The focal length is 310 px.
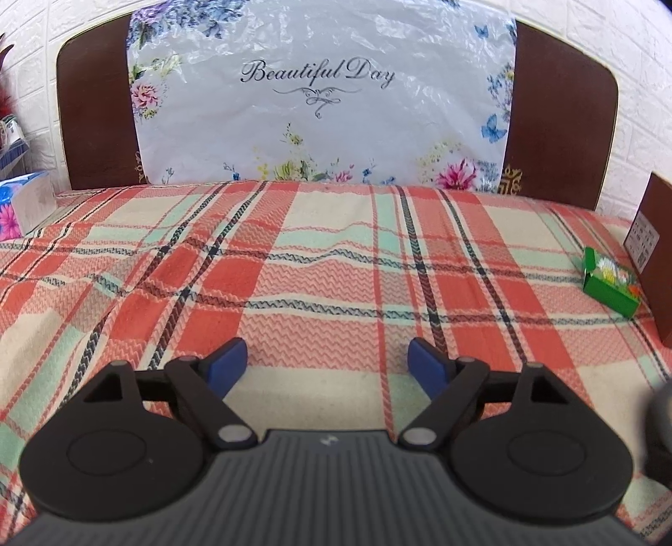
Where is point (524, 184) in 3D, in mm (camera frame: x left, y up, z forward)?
(-268, 117, 351)

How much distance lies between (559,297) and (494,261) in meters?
0.062

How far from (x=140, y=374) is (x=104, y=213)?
0.287 metres

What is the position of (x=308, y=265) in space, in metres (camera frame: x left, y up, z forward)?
(0.011, 0.003, 0.208)

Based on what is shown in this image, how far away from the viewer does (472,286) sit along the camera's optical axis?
0.198 metres

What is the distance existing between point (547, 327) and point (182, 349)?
0.222 meters

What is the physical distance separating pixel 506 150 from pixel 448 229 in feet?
0.596

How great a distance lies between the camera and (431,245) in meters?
0.237

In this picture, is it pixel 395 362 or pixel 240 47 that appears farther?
pixel 240 47

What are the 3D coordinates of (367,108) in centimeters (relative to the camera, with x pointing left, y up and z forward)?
(-4.6, 18.0, 31.4)

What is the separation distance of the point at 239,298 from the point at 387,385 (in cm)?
9.9

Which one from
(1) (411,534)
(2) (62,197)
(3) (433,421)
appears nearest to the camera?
(1) (411,534)

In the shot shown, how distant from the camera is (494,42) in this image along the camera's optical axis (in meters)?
0.253

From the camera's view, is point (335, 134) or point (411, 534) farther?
point (335, 134)

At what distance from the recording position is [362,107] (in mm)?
313

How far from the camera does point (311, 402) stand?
0.130m

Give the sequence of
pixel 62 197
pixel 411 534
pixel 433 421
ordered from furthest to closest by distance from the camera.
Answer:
pixel 62 197 → pixel 433 421 → pixel 411 534

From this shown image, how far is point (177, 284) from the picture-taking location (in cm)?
18.6

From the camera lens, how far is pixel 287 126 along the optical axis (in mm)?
328

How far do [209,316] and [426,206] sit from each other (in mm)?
226

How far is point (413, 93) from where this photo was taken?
0.986 feet

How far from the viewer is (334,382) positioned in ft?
0.457

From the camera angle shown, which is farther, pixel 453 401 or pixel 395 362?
pixel 395 362
